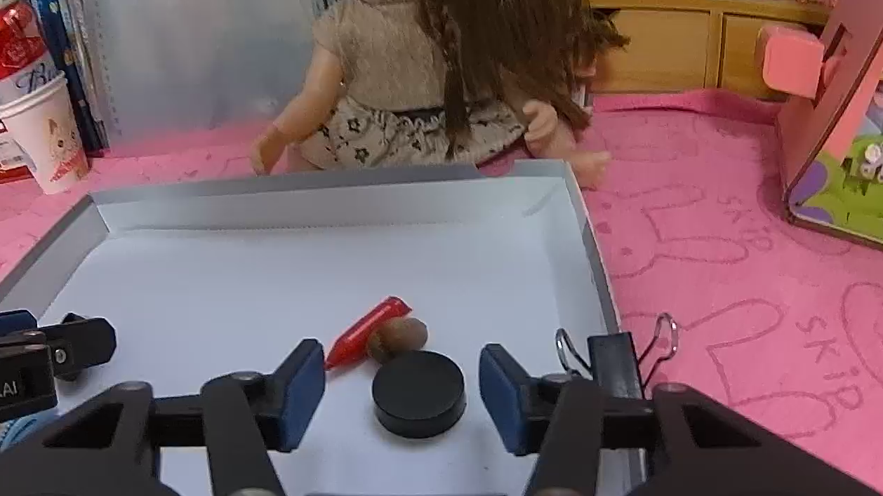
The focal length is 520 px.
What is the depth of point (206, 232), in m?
0.302
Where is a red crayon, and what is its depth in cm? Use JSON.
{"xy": [349, 348], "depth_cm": 20.3}
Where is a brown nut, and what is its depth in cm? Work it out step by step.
Location: (399, 335)
Edges: (367, 349), (425, 326)
Apparent span = √((425 - 367)² + (349 - 326)²) = 62 px
Actual span ≈ 2.4 cm
Distance = focal length · actual span / apparent span = 520 · 2.4 / 62 = 20.1 cm
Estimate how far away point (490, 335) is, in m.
0.210
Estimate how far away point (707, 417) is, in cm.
7.5
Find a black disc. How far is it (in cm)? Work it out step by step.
Location: (419, 389)
Edges: (373, 399), (464, 390)
Apparent span = √((464 - 373)² + (399 - 390)²) = 91 px
Actual span ≈ 3.2 cm
Distance = focal length · actual span / apparent span = 520 · 3.2 / 91 = 18.3 cm
